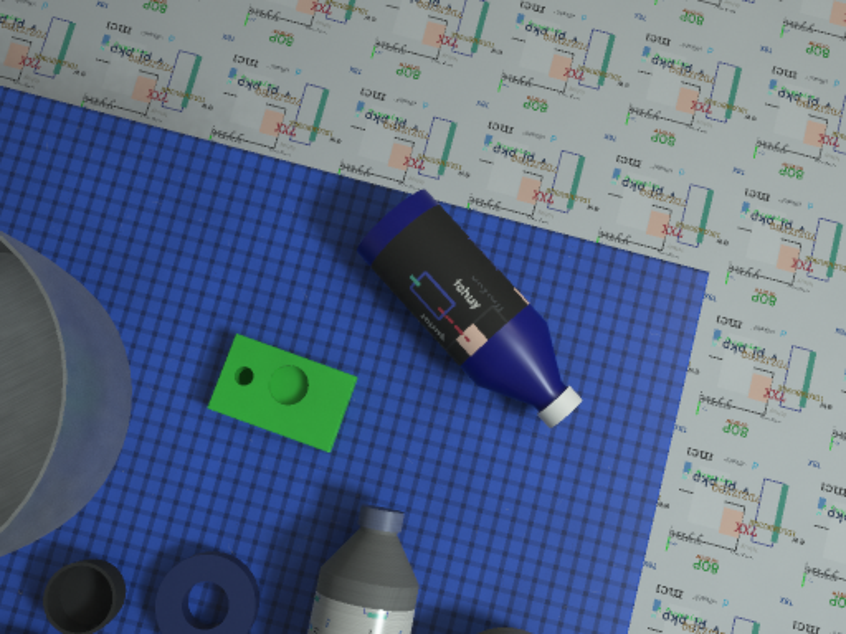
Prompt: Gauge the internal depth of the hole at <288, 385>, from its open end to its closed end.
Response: 0.7 cm

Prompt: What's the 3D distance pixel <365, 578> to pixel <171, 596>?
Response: 14.3 cm

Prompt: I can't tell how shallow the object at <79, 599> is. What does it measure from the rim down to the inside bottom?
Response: 2.2 cm

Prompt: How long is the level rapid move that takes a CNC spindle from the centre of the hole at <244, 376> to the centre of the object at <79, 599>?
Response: 18.3 cm

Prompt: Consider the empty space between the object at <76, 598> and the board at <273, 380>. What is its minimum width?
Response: 12.6 cm

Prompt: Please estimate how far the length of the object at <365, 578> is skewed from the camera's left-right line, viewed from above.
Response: 79 deg

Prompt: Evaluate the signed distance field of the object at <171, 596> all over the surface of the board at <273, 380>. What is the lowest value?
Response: 9.1 cm

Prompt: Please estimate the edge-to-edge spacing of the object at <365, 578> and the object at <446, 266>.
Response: 10.0 cm

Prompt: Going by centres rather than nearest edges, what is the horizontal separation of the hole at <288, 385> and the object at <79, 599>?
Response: 19.8 cm

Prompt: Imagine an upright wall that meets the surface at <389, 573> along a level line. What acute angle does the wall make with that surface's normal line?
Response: 43 deg

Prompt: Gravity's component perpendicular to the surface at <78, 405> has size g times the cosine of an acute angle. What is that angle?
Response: 90 deg

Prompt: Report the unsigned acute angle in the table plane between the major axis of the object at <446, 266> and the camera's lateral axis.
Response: 48 deg

